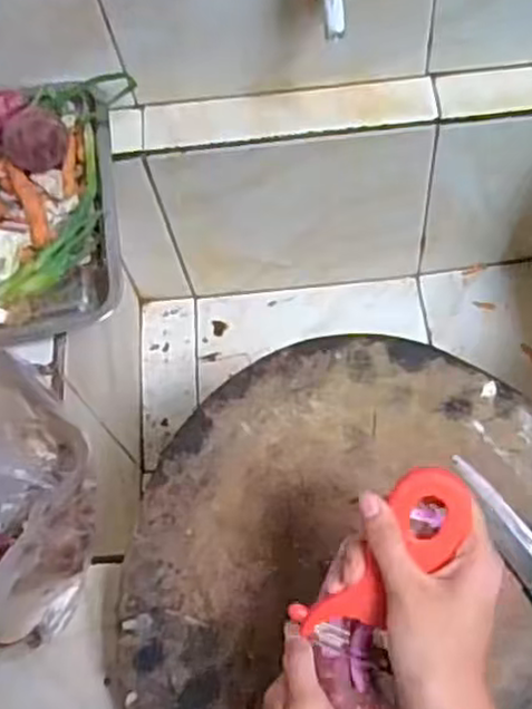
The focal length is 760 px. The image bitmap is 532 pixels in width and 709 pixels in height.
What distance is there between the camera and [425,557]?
36.1cm

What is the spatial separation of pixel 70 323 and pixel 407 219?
16.12 inches

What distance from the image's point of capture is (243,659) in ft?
1.65

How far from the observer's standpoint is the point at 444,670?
1.113 feet

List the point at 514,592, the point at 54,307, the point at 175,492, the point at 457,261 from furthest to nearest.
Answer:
the point at 457,261, the point at 54,307, the point at 175,492, the point at 514,592

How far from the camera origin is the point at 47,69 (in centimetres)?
74.9

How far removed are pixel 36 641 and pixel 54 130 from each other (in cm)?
42.8

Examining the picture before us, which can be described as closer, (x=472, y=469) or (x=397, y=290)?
(x=472, y=469)

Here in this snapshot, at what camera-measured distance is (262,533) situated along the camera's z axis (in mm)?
536

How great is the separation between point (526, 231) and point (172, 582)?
624 mm

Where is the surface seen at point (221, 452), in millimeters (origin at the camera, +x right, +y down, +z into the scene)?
(-33, 73, 562)

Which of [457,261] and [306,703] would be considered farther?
[457,261]

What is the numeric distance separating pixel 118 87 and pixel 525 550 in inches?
21.69

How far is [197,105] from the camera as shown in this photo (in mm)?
801

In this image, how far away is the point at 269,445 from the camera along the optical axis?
1.844 feet

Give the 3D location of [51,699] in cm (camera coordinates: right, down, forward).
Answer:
(-15.3, 24.8, 54.6)

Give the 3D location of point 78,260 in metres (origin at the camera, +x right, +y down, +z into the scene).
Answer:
(-0.171, -0.086, 0.704)

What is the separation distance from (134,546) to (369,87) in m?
0.52

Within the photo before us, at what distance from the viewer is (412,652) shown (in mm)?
343

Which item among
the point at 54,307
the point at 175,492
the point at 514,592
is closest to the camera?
the point at 514,592

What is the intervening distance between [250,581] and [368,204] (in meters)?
0.47

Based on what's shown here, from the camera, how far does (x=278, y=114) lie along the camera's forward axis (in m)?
0.77

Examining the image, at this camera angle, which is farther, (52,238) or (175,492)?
(52,238)
